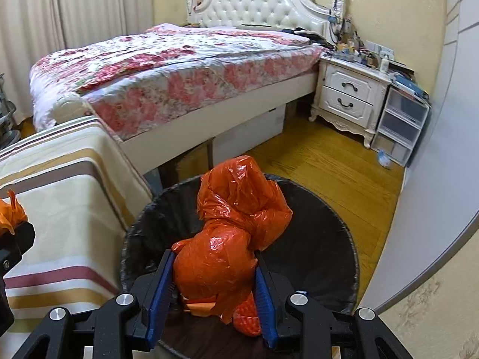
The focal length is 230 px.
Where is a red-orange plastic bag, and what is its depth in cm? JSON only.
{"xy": [244, 210], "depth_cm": 10.7}
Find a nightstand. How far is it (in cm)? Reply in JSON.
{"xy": [350, 90], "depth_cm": 125.4}
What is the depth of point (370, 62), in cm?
119.2
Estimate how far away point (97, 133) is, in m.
0.318
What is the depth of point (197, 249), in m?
0.097
